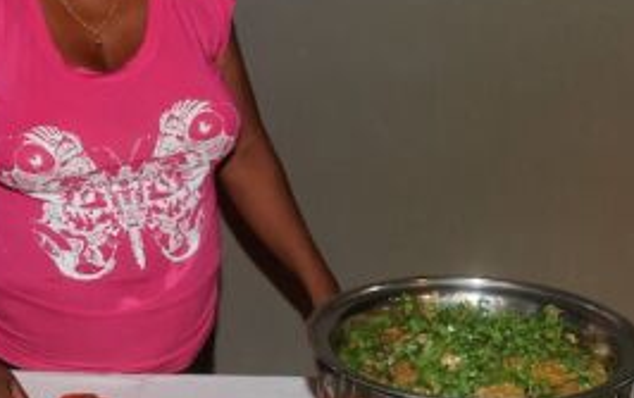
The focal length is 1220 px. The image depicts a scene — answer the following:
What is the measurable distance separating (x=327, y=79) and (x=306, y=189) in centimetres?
36

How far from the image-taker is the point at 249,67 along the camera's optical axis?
3.72m

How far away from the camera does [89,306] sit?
266 cm

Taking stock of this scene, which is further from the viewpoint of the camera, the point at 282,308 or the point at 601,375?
the point at 282,308

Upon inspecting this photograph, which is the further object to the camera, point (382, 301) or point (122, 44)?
point (122, 44)

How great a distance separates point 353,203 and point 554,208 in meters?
0.63

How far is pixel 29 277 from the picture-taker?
264 cm

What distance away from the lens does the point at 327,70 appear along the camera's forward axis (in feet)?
12.3

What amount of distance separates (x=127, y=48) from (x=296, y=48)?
1204 mm

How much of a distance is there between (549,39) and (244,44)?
36.4 inches

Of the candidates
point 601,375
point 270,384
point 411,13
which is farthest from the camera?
point 411,13

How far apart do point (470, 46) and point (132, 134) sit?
1554 mm

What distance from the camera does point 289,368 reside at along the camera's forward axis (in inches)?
160

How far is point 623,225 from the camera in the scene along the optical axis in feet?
13.0

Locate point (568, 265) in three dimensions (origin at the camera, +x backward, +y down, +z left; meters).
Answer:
(-4.00, 0.22, -0.81)

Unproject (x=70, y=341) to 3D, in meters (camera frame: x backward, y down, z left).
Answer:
(-2.69, 0.32, 0.55)

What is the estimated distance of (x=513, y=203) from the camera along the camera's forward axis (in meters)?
3.92

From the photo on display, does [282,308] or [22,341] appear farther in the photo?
[282,308]

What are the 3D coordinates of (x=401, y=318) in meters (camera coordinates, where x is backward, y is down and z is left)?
(-2.07, 0.20, -0.14)

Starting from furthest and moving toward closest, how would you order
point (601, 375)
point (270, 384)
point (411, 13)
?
point (411, 13)
point (270, 384)
point (601, 375)

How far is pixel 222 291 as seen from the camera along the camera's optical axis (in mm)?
3971

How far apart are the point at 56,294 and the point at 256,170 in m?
0.54

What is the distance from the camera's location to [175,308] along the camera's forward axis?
2.72 m
